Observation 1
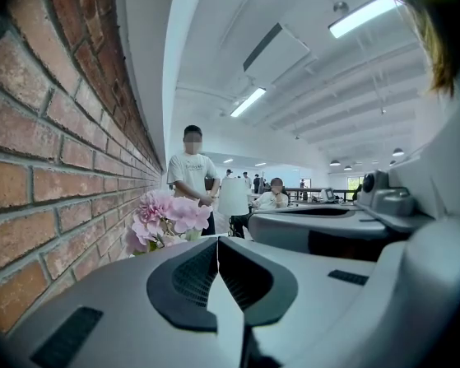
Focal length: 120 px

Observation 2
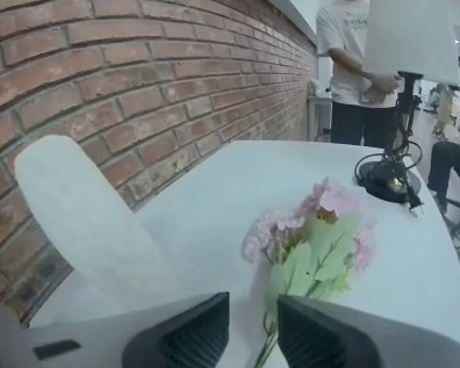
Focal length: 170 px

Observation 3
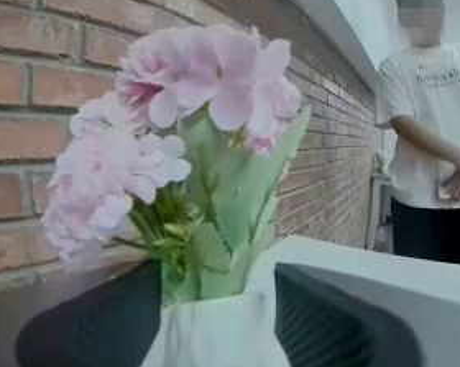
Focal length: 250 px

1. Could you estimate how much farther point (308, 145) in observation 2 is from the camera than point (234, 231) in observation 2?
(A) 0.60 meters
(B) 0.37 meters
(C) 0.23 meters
(C) 0.23 meters
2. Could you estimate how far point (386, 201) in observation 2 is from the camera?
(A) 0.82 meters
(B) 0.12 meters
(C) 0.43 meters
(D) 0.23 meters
(D) 0.23 meters
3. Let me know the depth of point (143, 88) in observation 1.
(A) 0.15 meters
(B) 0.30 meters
(B) 0.30 meters
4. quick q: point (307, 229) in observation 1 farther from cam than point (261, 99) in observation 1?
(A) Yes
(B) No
(B) No
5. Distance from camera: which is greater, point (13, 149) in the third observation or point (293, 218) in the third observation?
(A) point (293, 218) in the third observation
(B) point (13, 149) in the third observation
(A) point (293, 218) in the third observation
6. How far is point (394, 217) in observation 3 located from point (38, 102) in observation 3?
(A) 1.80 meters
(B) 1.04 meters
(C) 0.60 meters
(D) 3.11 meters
(B) 1.04 meters
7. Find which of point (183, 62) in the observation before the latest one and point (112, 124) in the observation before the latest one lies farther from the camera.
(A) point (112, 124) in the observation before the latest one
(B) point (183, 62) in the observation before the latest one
(B) point (183, 62) in the observation before the latest one
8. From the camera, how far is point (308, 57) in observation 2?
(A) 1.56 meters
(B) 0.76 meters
(A) 1.56 meters
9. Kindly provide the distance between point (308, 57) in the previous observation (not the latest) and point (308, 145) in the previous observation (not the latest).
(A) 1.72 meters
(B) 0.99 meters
(A) 1.72 meters
